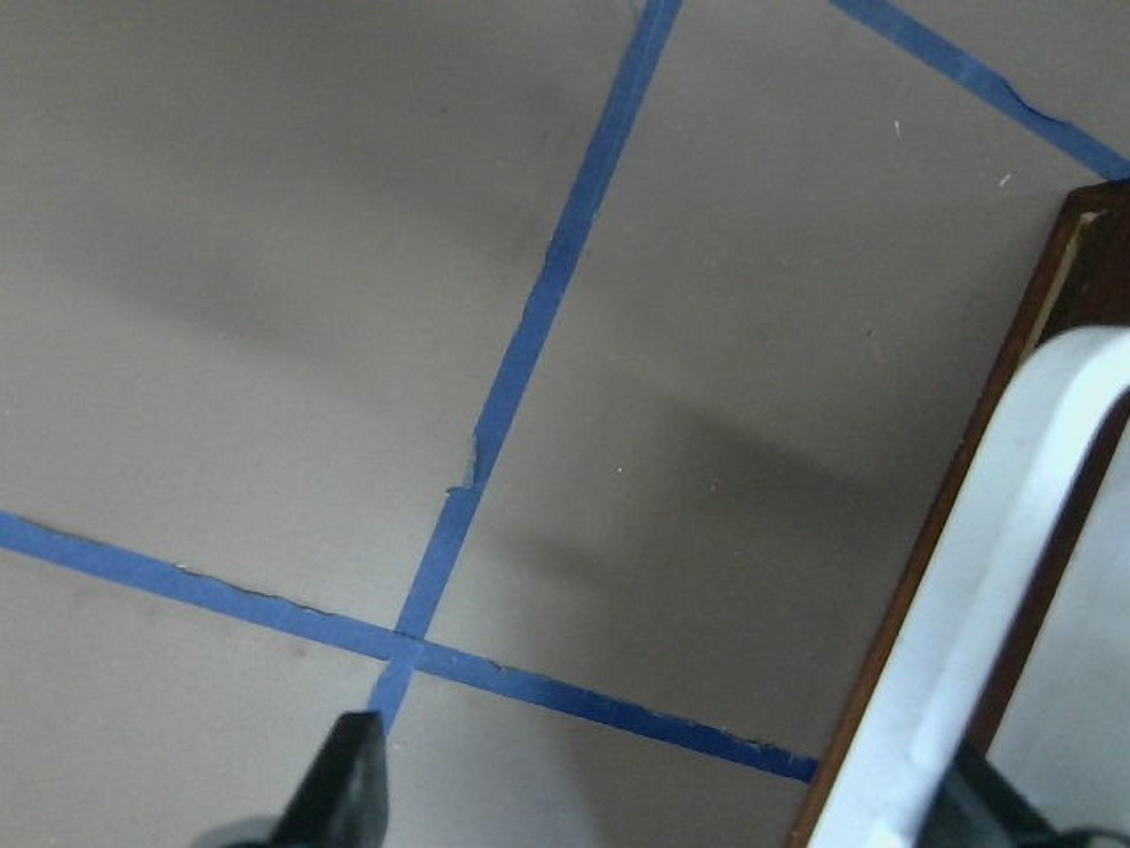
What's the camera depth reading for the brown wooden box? roughly 274 mm
